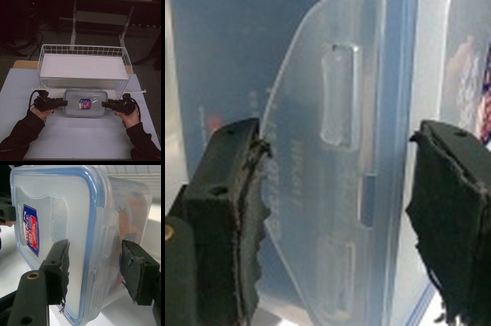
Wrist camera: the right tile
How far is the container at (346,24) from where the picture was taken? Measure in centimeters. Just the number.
8.7

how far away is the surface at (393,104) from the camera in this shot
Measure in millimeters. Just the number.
91

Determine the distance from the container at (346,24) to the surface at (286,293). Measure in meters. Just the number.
0.078

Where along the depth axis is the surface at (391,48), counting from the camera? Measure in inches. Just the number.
3.4

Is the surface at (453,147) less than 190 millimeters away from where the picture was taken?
Yes.

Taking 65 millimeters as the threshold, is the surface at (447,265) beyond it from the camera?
Yes.

